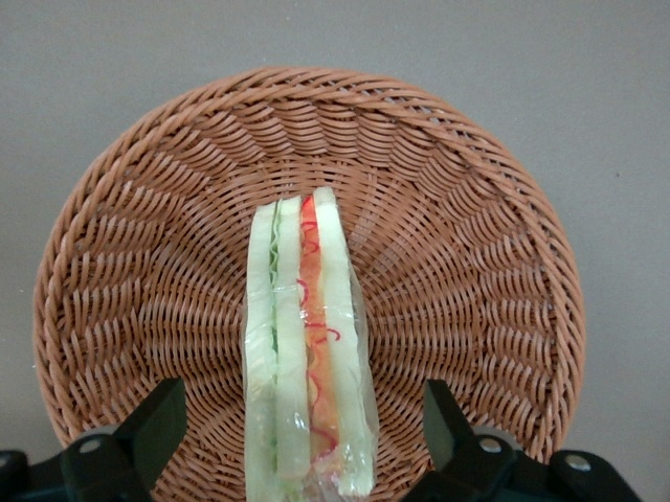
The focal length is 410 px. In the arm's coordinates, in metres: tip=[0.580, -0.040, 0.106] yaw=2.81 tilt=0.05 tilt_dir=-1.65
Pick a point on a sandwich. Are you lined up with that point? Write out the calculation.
Sandwich: at (307, 357)
Where the gripper would land: (307, 386)
Offset right in the picture ≈ 0.000 m
Offset up in the picture ≈ 0.010 m
Picture right, in the arm's axes = (cos(yaw), sin(yaw)) = (cos(2.81), sin(2.81)) = (-0.946, 0.326)
Picture up, in the arm's axes = (-sin(yaw), cos(yaw)) = (-0.326, -0.946)
Move = offset right × picture right + offset up × picture up = 0.000 × (-0.946, 0.326) + 0.010 × (-0.326, -0.946) = (-0.003, -0.009) m
Goal = tip + move = (0.580, -0.040) + (-0.003, -0.009) = (0.577, -0.049) m
Length of the move = √((-0.003)² + (-0.009)²) = 0.009 m
Lined up (within 0.02 m)? 0.009 < 0.02, so yes
